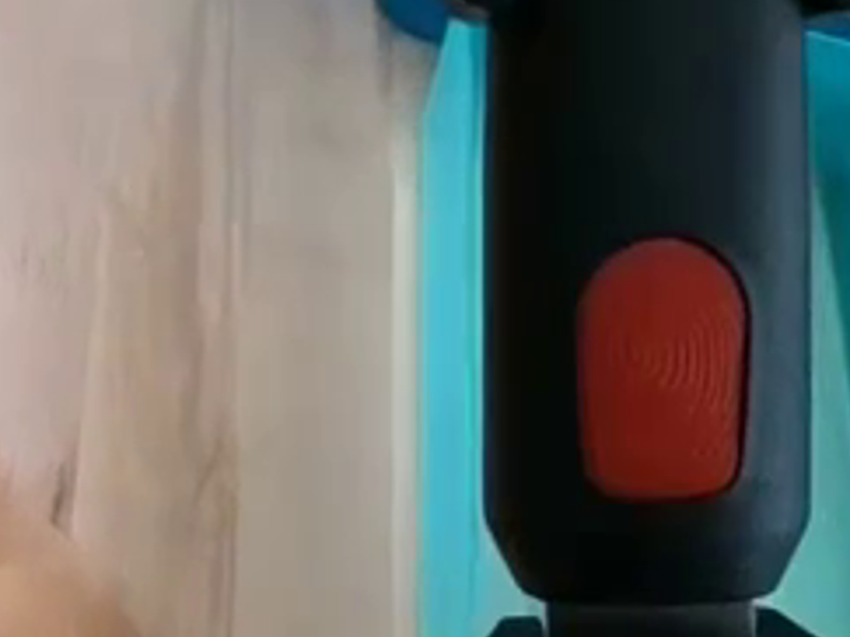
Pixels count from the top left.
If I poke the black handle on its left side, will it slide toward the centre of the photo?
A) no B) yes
A) no
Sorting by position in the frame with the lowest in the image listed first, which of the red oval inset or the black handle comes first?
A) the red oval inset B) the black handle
A) the red oval inset
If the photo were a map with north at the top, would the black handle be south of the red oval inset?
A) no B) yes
A) no
